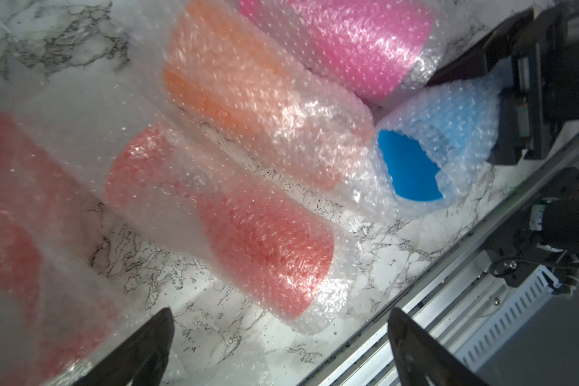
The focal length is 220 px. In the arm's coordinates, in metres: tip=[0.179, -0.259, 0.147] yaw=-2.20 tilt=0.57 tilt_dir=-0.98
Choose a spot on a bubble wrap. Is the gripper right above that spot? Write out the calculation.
Bubble wrap: at (373, 43)
Spot straight below the gripper: (257, 276)
Gap right in the picture ≈ 0.105 m
Gap up in the picture ≈ 0.184 m
Picture right, in the arm's axes = (cos(yaw), sin(yaw)) = (cos(-2.20), sin(-2.20)) = (-0.589, -0.808)
Picture up, in the arm's axes = (-sin(yaw), cos(yaw)) = (0.808, -0.589)
Move = gap right × picture right + gap up × picture up = 0.105 × (-0.589, -0.808) + 0.184 × (0.808, -0.589) = (0.087, -0.193) m
Goal = tip + move = (0.179, -0.259) + (0.087, -0.193) = (0.266, -0.452) m
Length of the move = √(0.087² + (-0.193)²) = 0.212 m
Lined up (within 0.02 m)? 0.212 ≥ 0.02, so no
